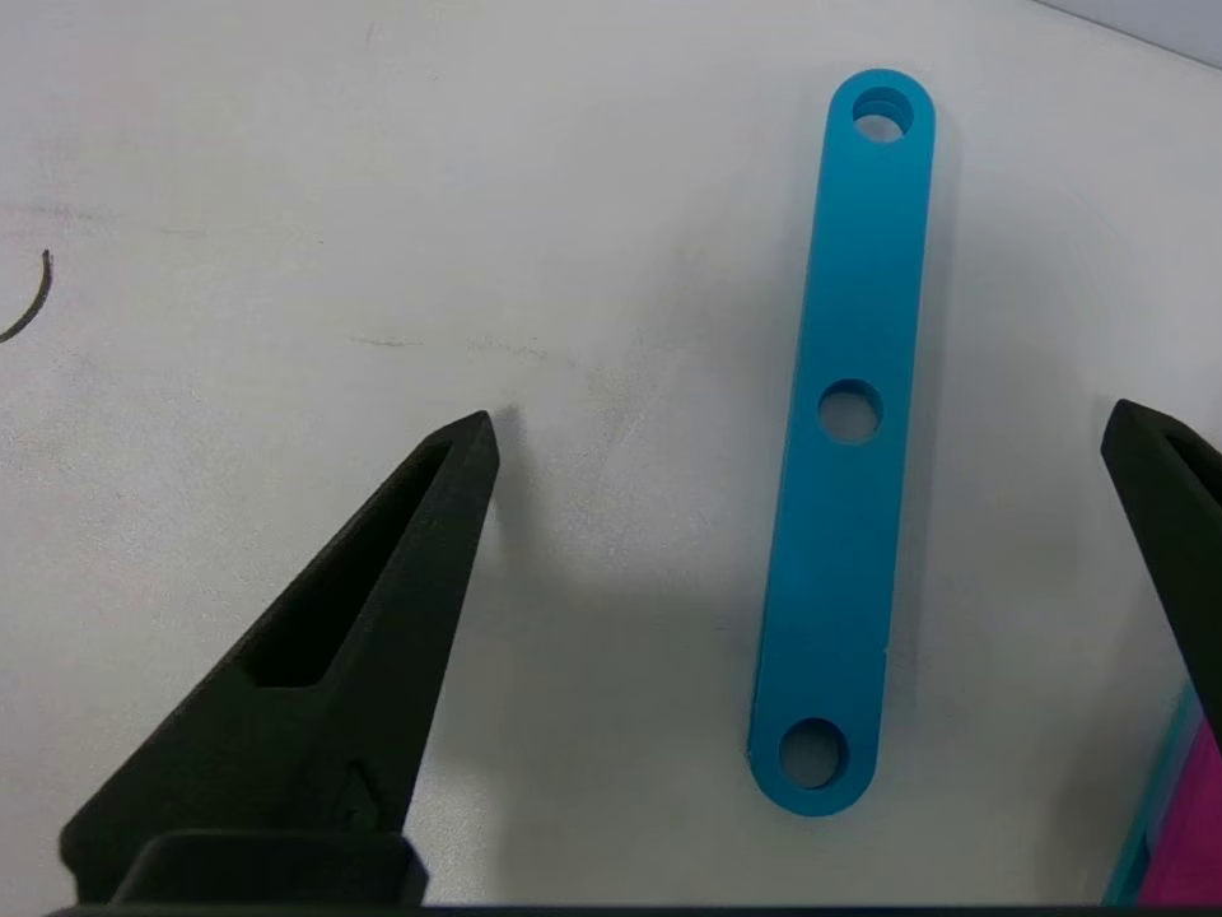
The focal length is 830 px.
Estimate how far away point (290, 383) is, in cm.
13.4
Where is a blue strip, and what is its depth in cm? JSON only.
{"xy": [817, 685], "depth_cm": 11.7}
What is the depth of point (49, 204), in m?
0.139
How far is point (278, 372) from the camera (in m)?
0.134
